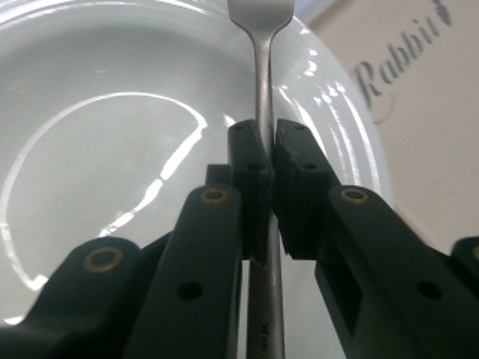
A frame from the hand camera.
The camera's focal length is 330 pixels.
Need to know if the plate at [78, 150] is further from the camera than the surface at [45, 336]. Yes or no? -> yes
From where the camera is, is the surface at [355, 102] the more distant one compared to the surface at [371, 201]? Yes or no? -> yes
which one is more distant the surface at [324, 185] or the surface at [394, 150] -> surface at [394, 150]
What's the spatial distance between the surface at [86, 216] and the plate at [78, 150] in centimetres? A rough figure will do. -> 3
